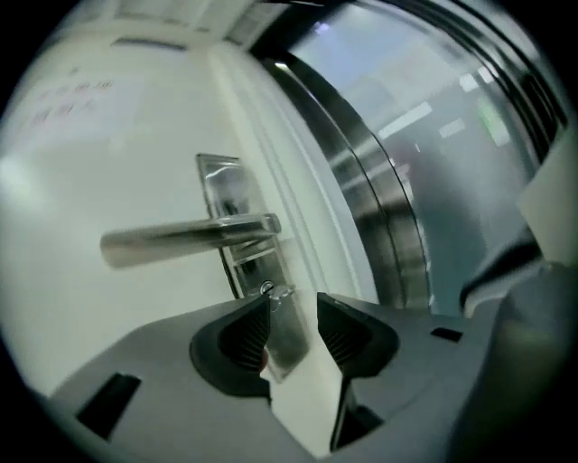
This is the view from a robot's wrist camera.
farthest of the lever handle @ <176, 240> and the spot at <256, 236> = the spot at <256, 236>
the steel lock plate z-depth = 16.5 cm
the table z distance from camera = not found
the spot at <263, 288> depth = 14.6 cm
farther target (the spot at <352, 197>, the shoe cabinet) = not in view
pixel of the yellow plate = yellow plate not found
